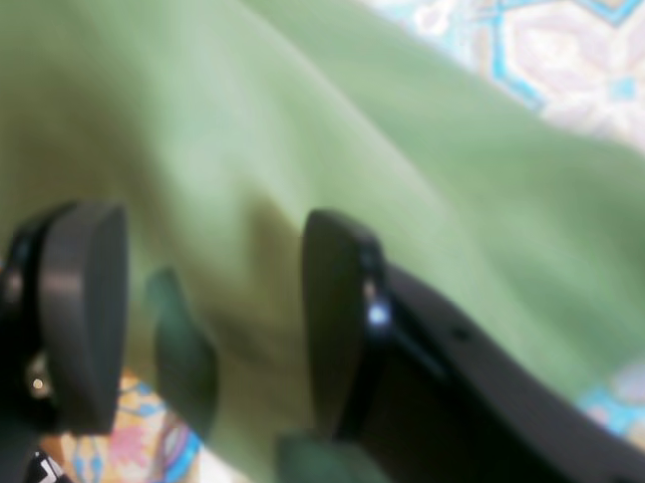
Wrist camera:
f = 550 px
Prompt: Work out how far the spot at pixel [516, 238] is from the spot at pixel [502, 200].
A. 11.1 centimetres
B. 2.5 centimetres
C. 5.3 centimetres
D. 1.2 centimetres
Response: D

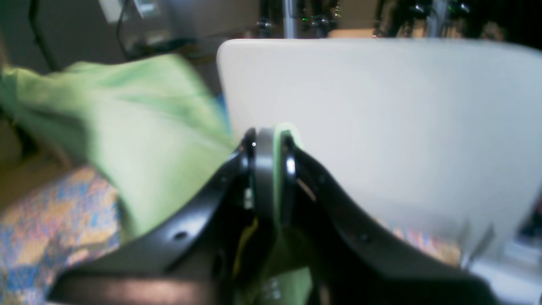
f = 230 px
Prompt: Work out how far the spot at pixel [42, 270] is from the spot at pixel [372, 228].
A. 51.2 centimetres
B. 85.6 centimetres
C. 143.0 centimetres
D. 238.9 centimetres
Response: B

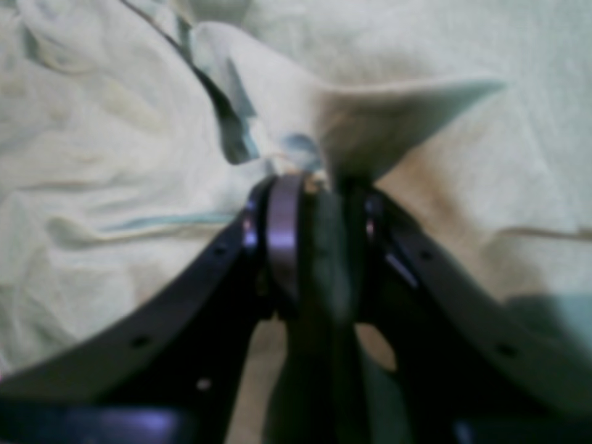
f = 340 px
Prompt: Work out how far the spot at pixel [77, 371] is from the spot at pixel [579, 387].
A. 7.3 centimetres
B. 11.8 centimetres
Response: A

